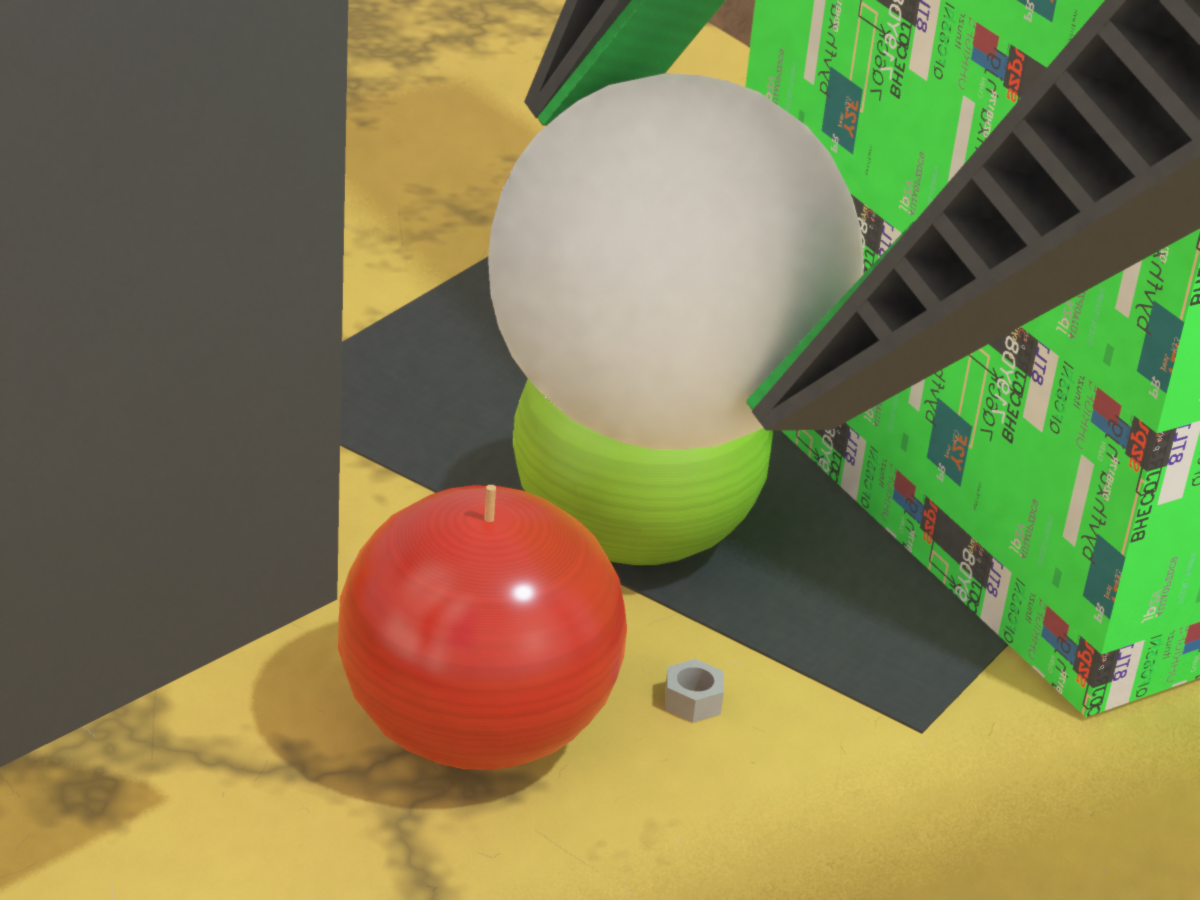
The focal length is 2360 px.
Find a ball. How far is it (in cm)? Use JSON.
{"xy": [668, 256], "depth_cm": 31.8}
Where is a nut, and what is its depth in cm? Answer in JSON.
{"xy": [696, 681], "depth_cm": 67.9}
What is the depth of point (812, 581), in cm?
72.7
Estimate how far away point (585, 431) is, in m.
0.685
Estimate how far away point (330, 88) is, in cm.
49.5
